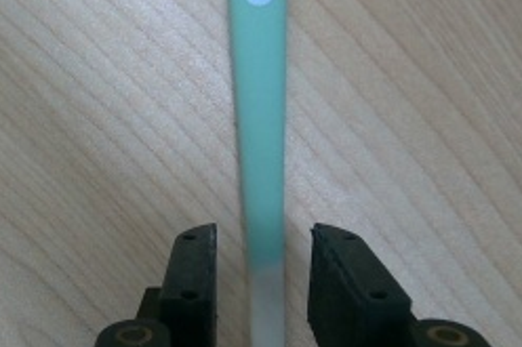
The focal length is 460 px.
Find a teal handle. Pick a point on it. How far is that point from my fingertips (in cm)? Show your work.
Where the fingertips would meet: pixel (262, 259), depth ≈ 11.2 cm
Teal handle: pixel (262, 148), depth ≈ 11.7 cm
Forward = object depth - fingertip depth = 11.7 - 11.2 = 0.5 cm
Right of the fingertips ≈ 0.0 cm
Down from the fingertips ≈ -2.8 cm
Straight-line distance = sqrt(forward^2 + right^2 + down^2) = sqrt(0.5^2 + 0.0^2 + (-2.8)^2) = 2.8 cm
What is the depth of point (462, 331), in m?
0.070
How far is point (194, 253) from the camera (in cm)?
8.7
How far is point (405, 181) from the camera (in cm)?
12.4
